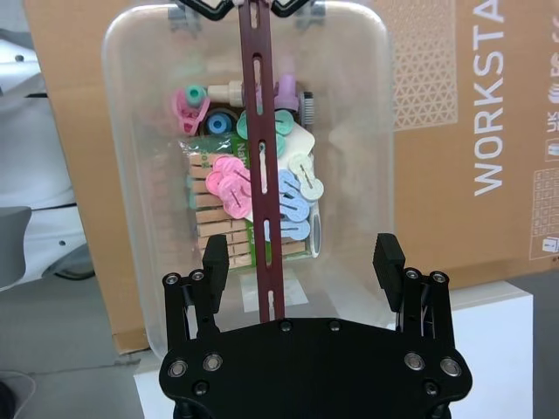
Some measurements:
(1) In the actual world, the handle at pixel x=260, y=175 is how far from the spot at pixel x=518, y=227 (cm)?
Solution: Close to 41.6 centimeters.
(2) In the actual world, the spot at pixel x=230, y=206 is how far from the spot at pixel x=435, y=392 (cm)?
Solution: Close to 26.2 centimeters.
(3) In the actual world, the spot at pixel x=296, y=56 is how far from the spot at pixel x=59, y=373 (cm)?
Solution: Close to 104.9 centimeters.
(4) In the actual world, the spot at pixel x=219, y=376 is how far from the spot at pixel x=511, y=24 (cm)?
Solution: Close to 49.4 centimeters.
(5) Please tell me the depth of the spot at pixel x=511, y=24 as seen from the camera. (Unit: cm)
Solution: It's about 39.9 centimeters away.
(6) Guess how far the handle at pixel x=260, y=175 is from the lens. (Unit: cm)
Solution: Close to 21.7 centimeters.
